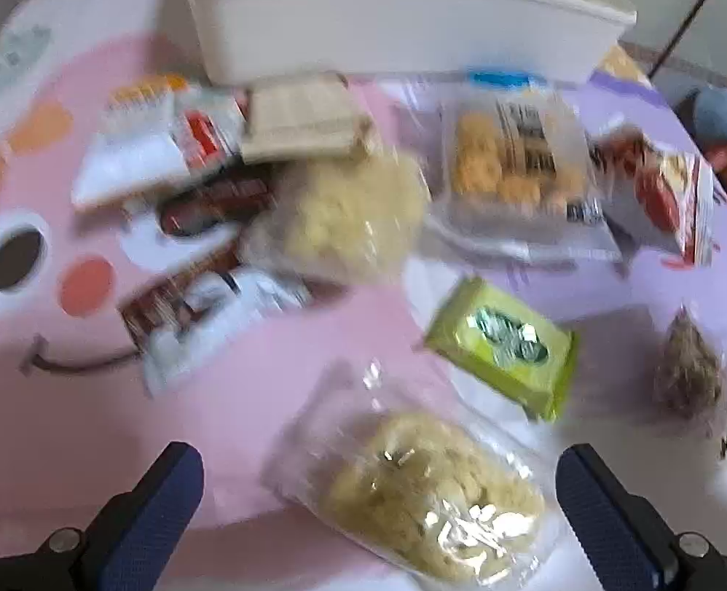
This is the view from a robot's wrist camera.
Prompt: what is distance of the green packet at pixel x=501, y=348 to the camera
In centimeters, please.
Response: The green packet at pixel x=501, y=348 sits about 20.6 centimeters away.

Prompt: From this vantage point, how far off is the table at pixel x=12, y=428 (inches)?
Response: The table at pixel x=12, y=428 sits about 6.5 inches away.

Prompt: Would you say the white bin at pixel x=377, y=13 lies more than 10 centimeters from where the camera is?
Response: yes

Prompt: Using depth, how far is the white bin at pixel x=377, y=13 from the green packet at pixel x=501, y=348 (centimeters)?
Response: The distance is about 21.6 centimeters.

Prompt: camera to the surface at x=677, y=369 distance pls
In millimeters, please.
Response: Roughly 203 millimeters.

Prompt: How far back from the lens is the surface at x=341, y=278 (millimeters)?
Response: It's 198 millimeters away.

